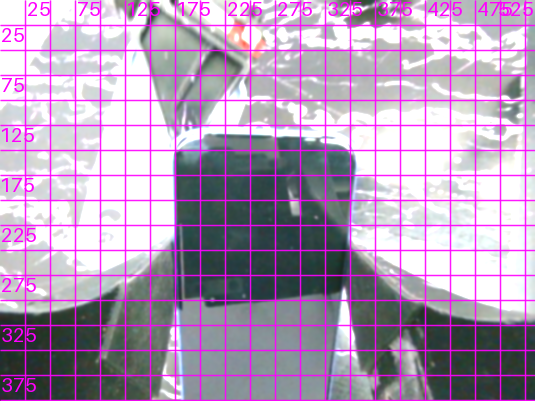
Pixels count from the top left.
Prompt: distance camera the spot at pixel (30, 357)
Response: Estimated at 5.5 centimetres.

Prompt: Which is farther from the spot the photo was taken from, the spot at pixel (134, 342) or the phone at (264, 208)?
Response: That would be the phone at (264, 208).

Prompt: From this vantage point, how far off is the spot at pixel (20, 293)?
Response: Close to 37.9 centimetres.

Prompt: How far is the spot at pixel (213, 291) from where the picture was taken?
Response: Somewhere near 13.4 centimetres.

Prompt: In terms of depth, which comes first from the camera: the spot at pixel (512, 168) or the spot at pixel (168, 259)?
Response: the spot at pixel (168, 259)

